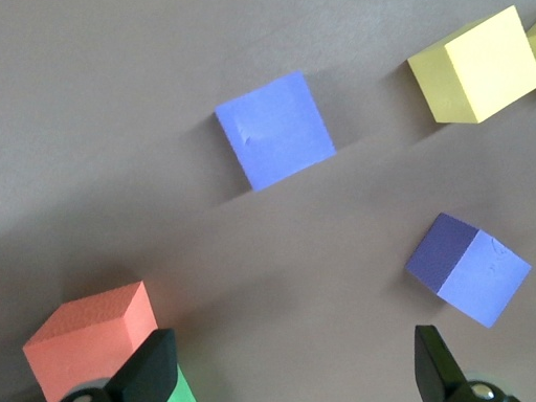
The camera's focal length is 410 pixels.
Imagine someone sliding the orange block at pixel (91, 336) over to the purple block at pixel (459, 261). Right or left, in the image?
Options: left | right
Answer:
right
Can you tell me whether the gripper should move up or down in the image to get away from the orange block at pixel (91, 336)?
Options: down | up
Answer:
up
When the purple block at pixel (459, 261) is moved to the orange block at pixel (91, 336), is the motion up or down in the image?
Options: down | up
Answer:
down
